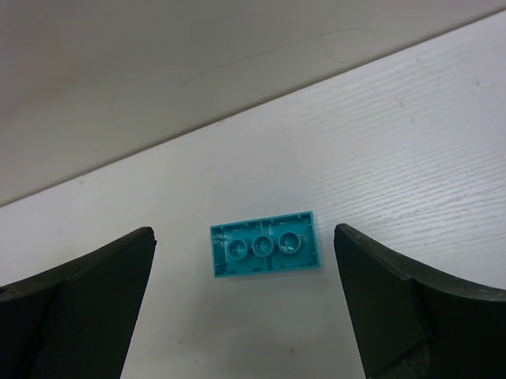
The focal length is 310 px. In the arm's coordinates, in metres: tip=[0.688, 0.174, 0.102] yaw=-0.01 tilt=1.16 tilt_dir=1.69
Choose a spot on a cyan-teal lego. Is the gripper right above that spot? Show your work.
Cyan-teal lego: at (277, 244)
Where the gripper would land: (269, 242)
Offset right in the image ≈ 0.004 m
Offset up in the image ≈ -0.001 m
Image right, in the arm's axes = (cos(yaw), sin(yaw)) = (cos(-0.01), sin(-0.01)) = (1.000, -0.010)
Image up, in the arm's axes = (-sin(yaw), cos(yaw)) = (0.010, 1.000)
Move = offset right × image right + offset up × image up = 0.004 × (1.000, -0.010) + (-0.001) × (0.010, 1.000) = (0.004, -0.001) m
New position = tip + move = (0.688, 0.174) + (0.004, -0.001) = (0.692, 0.173) m
Length of the move = √(0.004² + (-0.001)²) = 0.004 m
Lined up (within 0.02 m)? 0.004 < 0.02, so yes
